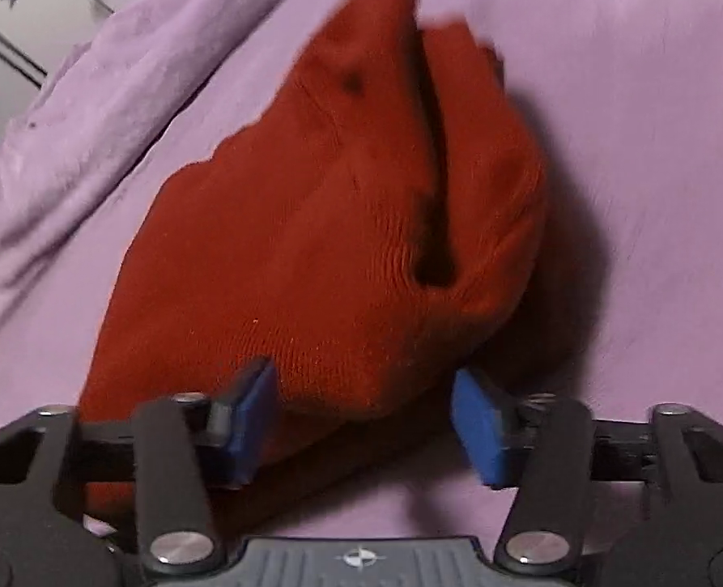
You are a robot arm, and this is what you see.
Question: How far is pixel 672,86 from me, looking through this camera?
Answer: 18.5 centimeters

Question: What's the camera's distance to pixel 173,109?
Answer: 65.9 centimeters

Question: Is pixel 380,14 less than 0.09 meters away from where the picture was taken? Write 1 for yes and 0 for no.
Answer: 0

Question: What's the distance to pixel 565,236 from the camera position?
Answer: 19.4 centimeters

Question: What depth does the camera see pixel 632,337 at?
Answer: 15.9 centimeters

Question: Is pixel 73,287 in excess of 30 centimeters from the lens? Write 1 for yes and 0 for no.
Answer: 1

